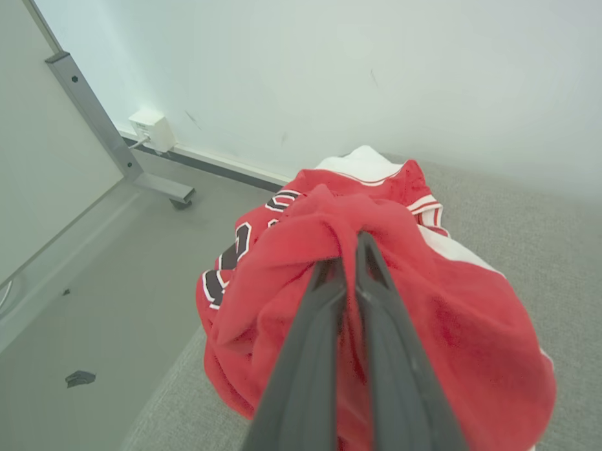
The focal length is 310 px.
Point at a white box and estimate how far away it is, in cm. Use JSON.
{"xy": [150, 128], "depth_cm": 75.3}
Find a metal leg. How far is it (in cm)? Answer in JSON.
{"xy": [97, 122], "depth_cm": 66.1}
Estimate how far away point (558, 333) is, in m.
0.234
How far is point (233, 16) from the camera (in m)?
0.505
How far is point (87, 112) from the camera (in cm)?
63.5
